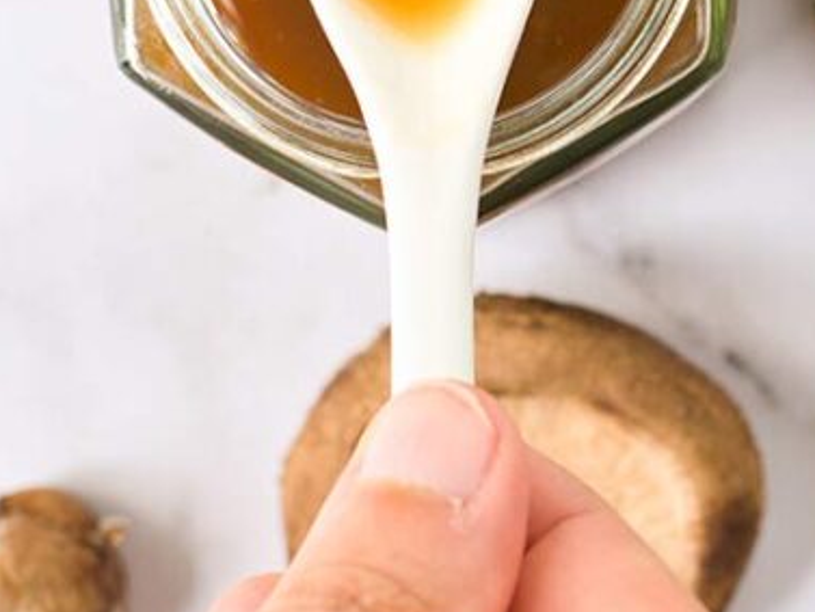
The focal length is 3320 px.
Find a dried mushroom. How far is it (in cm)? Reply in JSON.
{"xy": [580, 429], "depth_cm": 43.3}
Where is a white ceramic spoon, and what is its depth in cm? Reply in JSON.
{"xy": [433, 174], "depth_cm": 35.9}
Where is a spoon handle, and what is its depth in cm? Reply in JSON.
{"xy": [426, 353], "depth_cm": 35.2}
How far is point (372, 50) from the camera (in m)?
0.362
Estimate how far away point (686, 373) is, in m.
0.434
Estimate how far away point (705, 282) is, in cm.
43.8
